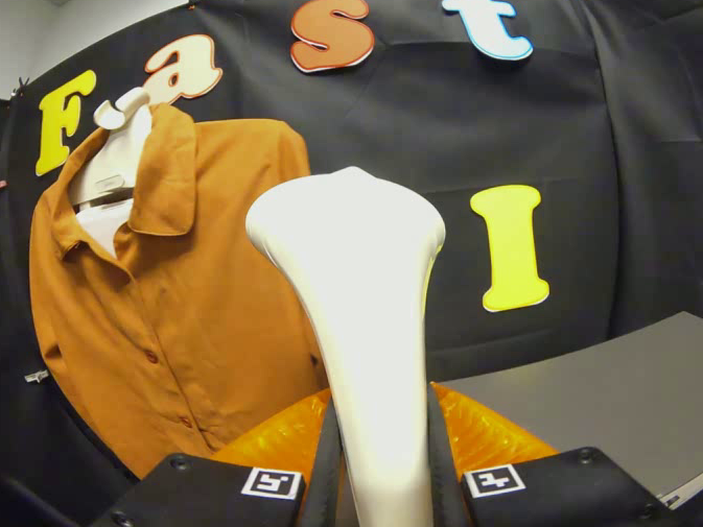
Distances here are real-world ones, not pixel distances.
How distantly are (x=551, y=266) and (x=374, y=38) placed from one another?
77.6 cm

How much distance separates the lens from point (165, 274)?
0.302m

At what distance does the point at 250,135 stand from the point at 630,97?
3.176ft

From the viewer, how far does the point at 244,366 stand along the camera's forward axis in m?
0.303

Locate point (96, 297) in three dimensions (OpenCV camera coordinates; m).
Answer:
(-0.292, 0.051, 0.308)

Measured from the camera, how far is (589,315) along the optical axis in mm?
783

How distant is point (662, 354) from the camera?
288 mm

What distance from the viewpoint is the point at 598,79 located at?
0.638 m

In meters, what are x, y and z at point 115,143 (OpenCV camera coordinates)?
(-0.285, -0.153, 0.309)

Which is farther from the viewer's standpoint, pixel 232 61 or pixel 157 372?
pixel 232 61

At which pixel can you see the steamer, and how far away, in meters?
(356, 341), 0.117 meters

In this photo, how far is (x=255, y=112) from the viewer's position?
26.72 inches

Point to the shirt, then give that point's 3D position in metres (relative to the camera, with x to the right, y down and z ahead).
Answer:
(179, 310), at (-0.170, 0.055, 0.305)

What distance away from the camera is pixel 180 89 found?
2.128 ft

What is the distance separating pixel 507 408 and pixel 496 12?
39.35 inches

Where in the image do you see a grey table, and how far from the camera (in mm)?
[649, 404], 228 mm

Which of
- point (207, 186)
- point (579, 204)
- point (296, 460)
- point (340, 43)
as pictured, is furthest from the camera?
point (579, 204)

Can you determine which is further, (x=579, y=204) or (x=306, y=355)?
(x=579, y=204)

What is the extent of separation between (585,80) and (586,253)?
1.830 feet

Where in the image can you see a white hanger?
(111, 164)

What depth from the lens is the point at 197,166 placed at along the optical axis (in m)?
0.295
